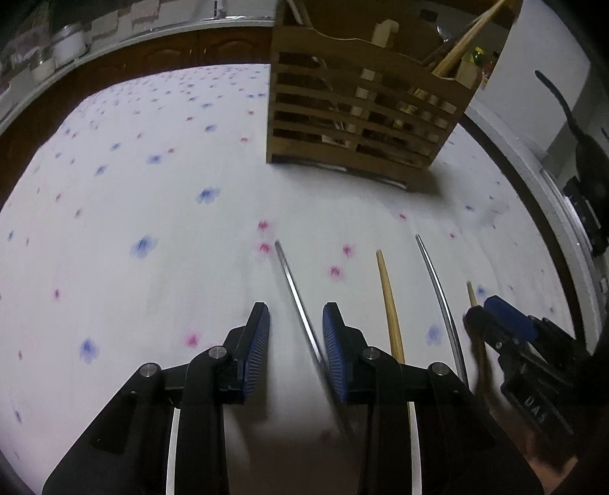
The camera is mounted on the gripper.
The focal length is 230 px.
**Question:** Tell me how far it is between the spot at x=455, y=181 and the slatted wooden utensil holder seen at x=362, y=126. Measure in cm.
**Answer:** 16.2 cm

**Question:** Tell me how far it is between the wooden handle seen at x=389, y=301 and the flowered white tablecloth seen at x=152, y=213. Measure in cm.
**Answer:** 17.3 cm

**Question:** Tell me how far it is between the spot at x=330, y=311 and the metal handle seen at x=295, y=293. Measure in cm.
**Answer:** 2.6 cm

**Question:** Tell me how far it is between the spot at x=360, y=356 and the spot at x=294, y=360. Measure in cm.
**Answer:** 5.0 cm

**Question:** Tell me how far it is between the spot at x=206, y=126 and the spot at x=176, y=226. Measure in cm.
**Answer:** 12.9 cm

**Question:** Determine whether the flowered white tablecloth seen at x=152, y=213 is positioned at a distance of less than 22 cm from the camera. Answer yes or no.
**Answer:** yes

